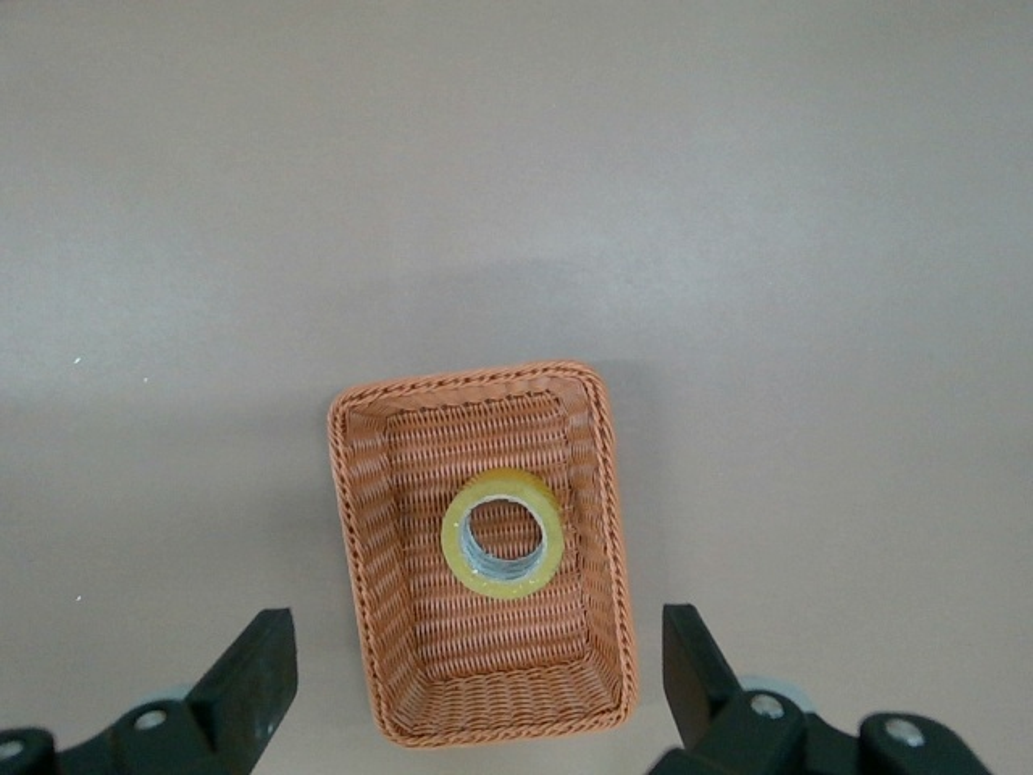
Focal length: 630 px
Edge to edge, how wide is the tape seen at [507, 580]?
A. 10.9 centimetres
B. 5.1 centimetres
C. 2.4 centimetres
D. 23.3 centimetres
A

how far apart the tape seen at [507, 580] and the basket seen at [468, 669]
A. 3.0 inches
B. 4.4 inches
B

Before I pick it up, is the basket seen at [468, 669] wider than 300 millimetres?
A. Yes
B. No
B

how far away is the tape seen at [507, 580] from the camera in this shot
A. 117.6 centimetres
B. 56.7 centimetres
B

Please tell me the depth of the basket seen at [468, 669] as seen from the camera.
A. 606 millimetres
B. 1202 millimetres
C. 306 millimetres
A

